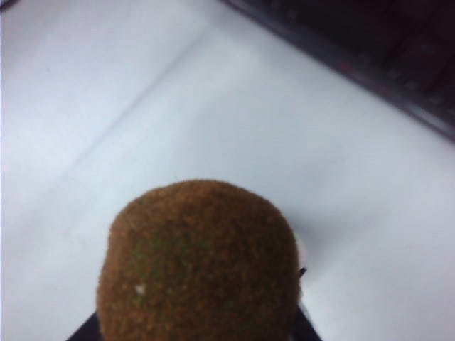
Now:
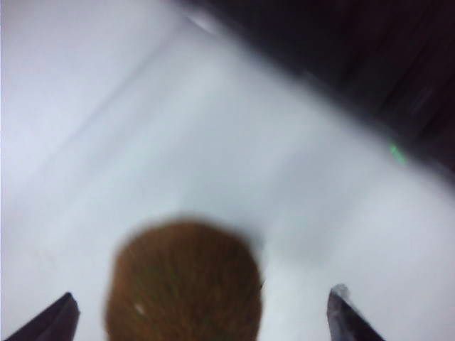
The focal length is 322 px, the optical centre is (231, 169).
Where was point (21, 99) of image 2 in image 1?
[52, 78]
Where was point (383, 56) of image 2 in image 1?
[441, 15]
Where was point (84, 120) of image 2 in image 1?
[114, 99]
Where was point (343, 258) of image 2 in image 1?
[390, 246]
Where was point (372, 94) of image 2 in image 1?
[428, 58]
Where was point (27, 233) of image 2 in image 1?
[57, 214]
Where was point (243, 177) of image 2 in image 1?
[279, 157]
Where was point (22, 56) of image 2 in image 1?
[52, 35]
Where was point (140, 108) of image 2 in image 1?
[170, 85]
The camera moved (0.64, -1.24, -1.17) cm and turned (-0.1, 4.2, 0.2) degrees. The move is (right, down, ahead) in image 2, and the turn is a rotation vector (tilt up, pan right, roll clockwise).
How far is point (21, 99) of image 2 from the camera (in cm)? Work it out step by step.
Same point in image 1: (52, 78)
Lens distortion: small
Corrected for the turn = (52, 78) rotated by (0.1, -4.2, -0.2) degrees = (19, 74)
Disparity in y = 74 - 99 = -25 px
Pixels from centre = 74 - 169 = -95 px
Depth = (focal length * move down - pixels from centre * move ahead) / disparity = (322 * (-1.24) - (-95) * (-1.17)) / (-25) = (-399.28 - 111.15) / (-25) = -510.43 / (-25) = 20.4 cm
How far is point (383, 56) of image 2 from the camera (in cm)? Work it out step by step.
Same point in image 1: (441, 15)
Lens distortion: small
Corrected for the turn = (441, 15) rotated by (0.1, -4.2, -0.2) degrees = (408, 20)
Disparity in y = 20 - 56 = -36 px
Pixels from centre = 20 - 169 = -149 px
Depth = (focal length * move down - pixels from centre * move ahead) / disparity = (322 * (-1.24) - (-149) * (-1.17)) / (-36) = (-399.28 - 174.33) / (-36) = -573.61 / (-36) = 15.9 cm
